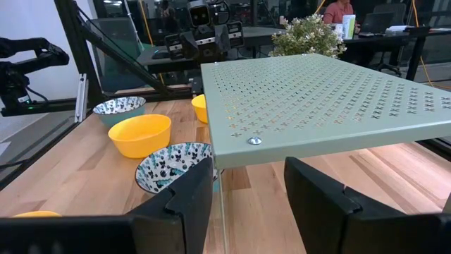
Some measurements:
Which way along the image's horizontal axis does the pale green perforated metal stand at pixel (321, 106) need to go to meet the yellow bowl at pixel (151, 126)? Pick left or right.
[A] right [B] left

[B] left

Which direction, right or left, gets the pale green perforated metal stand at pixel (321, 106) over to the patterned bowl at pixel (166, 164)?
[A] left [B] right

[A] left

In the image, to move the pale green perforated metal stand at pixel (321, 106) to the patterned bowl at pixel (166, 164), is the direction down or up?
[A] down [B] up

[A] down

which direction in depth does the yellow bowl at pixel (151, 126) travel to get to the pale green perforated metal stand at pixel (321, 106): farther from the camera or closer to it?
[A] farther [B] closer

[B] closer

